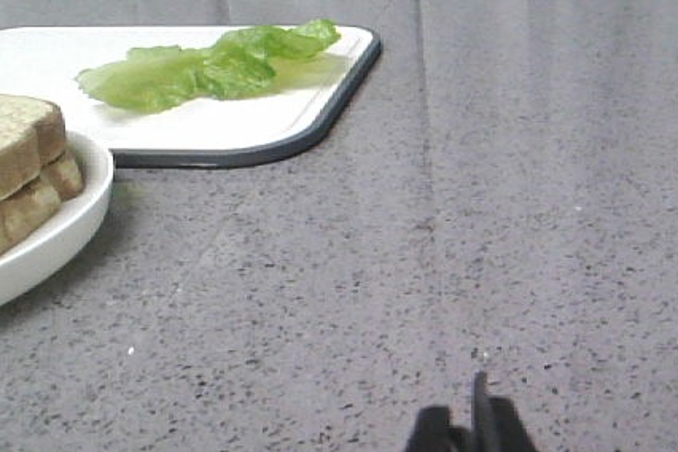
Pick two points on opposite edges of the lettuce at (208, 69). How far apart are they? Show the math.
Actual size ≈ 13.5 cm
Edges: (83, 90), (323, 50)
Size in pixels = √((323 − 83)² + (90 − 50)²) = 243 px
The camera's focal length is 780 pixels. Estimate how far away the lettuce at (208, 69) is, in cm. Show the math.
Depth = focal length × actual size / size in pixels = 780 × 13.5 / 243 = 43.3 cm
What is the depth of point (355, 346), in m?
0.254
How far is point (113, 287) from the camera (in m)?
0.291
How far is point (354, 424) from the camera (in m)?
0.223
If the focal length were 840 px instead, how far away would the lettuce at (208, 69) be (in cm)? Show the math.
Depth = focal length × actual size / size in pixels = 840 × 13.5 / 243 = 46.7 cm
